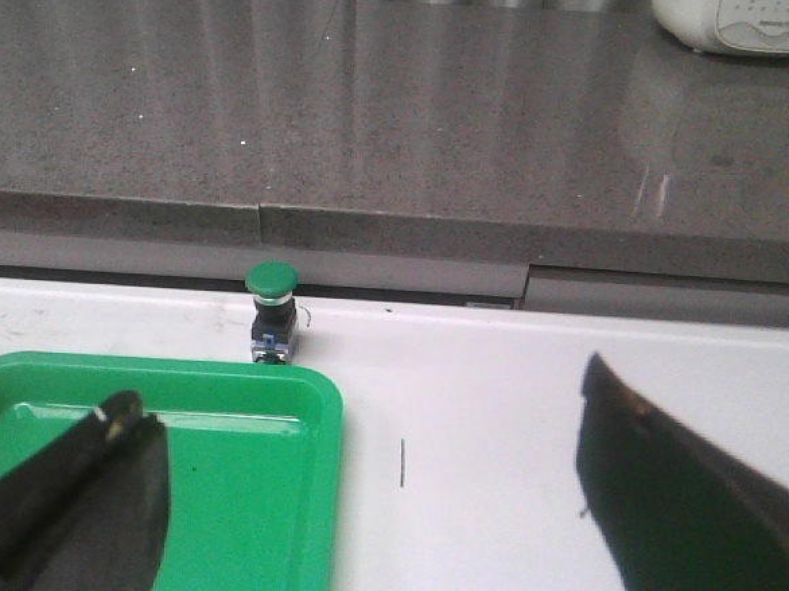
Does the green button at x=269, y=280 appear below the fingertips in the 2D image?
No.

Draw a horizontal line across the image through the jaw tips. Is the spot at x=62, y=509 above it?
No.

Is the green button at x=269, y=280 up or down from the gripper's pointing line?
You'd move down.

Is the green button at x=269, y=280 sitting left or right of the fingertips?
Easy: left.

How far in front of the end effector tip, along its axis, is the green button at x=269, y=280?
34.6 centimeters in the pointing direction.

